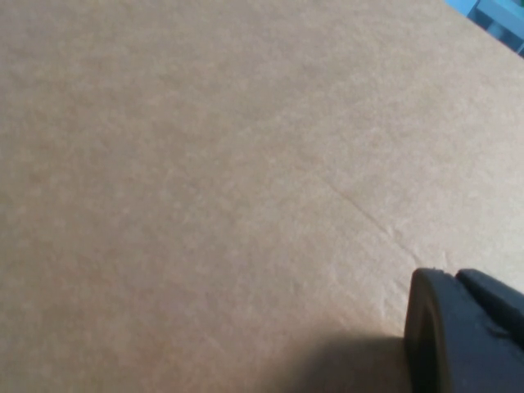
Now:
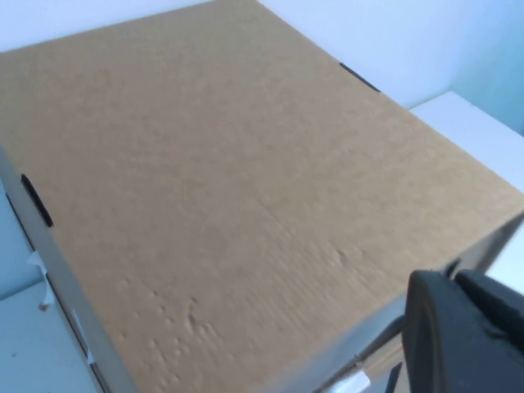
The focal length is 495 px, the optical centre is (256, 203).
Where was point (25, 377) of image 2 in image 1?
out of view
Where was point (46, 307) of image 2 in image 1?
out of view
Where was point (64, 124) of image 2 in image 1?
out of view
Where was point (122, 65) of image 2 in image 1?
out of view
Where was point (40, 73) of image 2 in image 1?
out of view
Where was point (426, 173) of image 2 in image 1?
out of view
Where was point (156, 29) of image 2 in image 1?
out of view
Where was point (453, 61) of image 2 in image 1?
out of view
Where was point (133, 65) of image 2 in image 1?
out of view
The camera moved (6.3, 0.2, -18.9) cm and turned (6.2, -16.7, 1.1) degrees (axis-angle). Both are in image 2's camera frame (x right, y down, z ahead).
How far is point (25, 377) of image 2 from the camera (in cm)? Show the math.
Match in image 1: out of view, so can't triangulate
Estimated depth ≈ 52.1 cm
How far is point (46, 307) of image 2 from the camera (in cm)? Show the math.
Match in image 1: out of view, so can't triangulate
Estimated depth ≈ 57.6 cm
